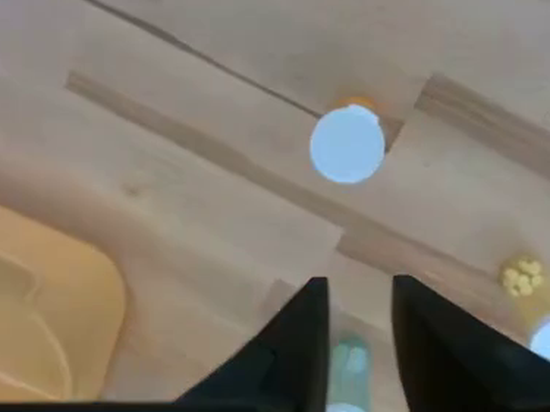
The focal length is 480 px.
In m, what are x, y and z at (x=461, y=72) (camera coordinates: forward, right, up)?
(0.208, 0.083, 0.060)

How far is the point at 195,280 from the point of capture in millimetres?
276

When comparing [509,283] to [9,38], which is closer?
[509,283]

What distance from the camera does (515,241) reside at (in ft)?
0.742

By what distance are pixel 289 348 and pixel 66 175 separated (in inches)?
9.15

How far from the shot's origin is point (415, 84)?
21.4cm

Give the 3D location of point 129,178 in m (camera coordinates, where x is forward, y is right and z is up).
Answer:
(0.263, -0.076, 0.015)

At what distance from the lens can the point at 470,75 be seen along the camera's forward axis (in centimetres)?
20.7

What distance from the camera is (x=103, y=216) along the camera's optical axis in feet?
0.902

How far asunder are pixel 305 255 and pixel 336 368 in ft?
0.205

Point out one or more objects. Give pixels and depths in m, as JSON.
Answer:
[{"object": "greenish bottle", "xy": [345, 398], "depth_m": 0.219}]

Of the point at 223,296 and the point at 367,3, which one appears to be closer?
the point at 367,3

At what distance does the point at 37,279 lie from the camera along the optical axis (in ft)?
0.721

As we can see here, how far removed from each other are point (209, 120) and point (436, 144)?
4.37 inches

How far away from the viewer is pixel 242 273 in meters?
0.267

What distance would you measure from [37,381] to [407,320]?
0.982 feet

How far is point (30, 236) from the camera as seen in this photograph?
0.249m
